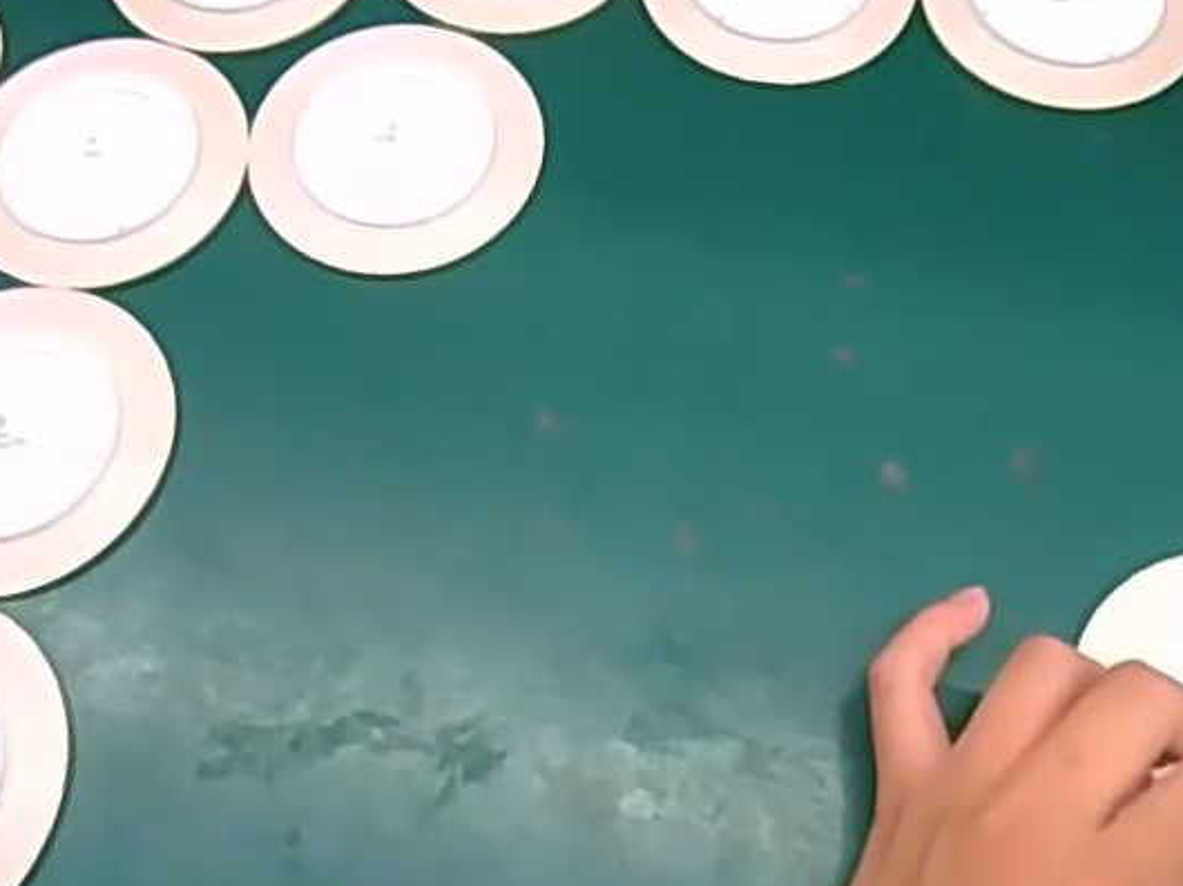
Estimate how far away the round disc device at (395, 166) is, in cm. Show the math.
Opposite edges: (249, 149), (544, 149)
Real size: about 10.4 cm
Apparent size = 544 - 249 = 295 px
Focal length: about 1380 px
Distance = focal length * real size / apparent size = 1380 * 10.4 / 295 = 48.7 cm
